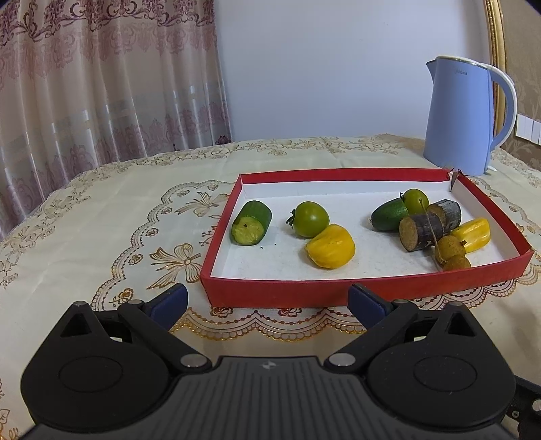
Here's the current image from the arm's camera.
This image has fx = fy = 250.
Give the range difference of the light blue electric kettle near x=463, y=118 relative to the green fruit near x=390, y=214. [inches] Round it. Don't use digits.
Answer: Four inches.
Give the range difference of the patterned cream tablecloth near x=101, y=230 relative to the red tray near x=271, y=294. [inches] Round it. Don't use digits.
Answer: Five inches.
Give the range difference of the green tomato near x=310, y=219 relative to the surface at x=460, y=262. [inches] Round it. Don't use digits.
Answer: Three inches.
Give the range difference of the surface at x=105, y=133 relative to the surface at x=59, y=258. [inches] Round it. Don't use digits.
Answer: Nineteen inches.
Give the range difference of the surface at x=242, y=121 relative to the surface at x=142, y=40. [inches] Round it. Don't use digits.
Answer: Twenty-two inches.
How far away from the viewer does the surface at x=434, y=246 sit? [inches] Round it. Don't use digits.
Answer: Nine inches.
